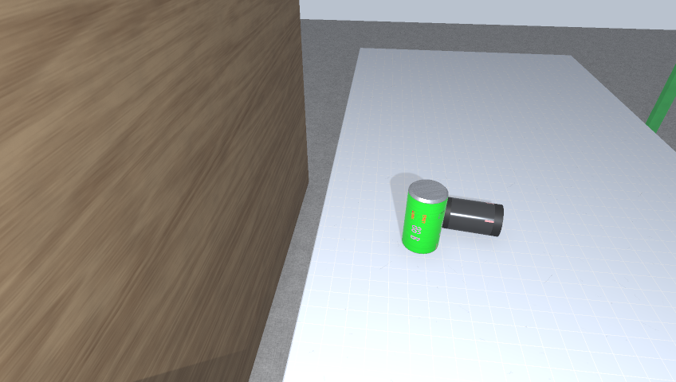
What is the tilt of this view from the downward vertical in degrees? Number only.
53
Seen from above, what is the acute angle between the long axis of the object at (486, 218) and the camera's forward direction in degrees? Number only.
76
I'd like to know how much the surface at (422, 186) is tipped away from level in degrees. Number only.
0
